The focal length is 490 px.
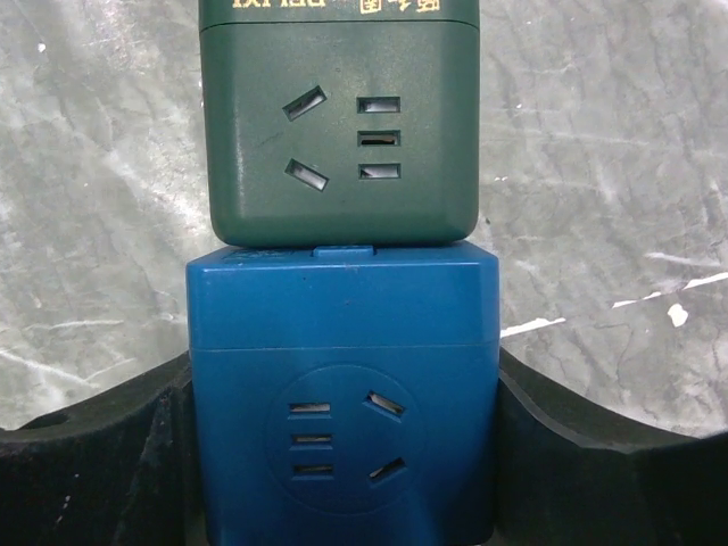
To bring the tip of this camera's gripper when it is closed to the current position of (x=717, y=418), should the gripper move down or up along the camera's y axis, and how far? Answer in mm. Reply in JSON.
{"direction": "down", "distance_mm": 31}

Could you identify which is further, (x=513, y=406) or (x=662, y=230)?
(x=662, y=230)

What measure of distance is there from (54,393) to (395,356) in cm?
13.2

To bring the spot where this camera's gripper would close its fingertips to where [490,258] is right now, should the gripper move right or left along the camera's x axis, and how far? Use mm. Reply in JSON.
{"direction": "right", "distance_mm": 26}

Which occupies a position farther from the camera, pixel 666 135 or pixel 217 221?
pixel 666 135

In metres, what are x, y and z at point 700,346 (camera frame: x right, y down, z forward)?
(0.111, 0.024, 0.159)

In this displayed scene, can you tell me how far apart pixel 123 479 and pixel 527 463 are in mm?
61

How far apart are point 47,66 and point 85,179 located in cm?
3.6

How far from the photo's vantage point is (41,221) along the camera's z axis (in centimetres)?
15.8

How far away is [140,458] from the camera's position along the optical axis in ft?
0.256

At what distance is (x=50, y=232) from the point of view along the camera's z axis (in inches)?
6.24

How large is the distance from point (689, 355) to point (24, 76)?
231mm

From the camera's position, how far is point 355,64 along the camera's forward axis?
93 mm

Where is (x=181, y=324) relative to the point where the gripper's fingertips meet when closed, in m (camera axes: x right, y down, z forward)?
(-0.056, -0.001, 0.011)

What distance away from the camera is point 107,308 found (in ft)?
0.527

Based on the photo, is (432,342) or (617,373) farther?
(617,373)

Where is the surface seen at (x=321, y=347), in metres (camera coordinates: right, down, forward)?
(-0.008, 0.014, 0.091)

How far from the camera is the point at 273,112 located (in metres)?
0.095

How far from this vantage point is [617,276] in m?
0.157

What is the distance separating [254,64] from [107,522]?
3.15 inches

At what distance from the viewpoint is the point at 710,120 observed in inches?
5.96

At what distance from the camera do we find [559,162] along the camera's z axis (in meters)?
0.154

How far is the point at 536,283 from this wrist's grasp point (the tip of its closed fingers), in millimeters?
60

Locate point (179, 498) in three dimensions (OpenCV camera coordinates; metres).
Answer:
(-0.034, 0.042, 0.092)

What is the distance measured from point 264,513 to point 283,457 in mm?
12
